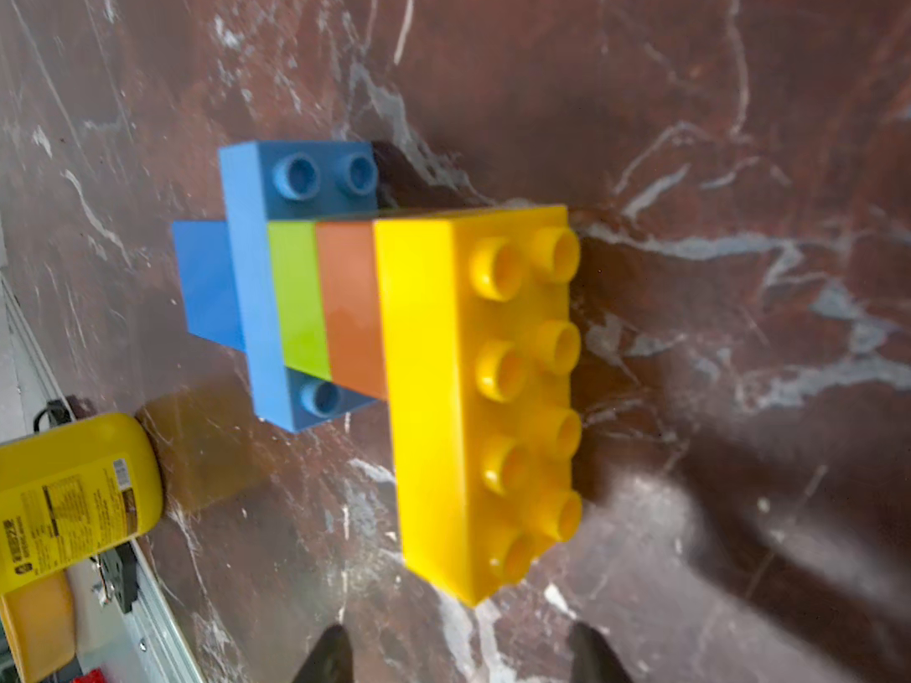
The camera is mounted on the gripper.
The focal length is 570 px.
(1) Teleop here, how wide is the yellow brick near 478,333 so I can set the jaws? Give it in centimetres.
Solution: ~3.4 cm
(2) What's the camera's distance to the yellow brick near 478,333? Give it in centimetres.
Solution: ~9.2 cm
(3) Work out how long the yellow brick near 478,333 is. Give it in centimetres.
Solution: ~6.1 cm
